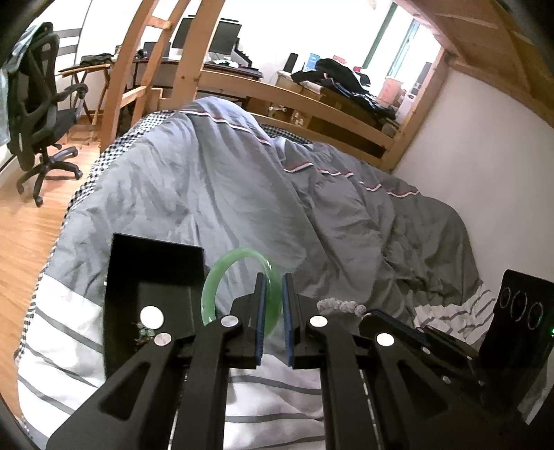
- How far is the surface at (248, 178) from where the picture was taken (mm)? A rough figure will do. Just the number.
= 414
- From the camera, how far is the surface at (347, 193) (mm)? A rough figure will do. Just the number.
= 516
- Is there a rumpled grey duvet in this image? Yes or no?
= Yes.
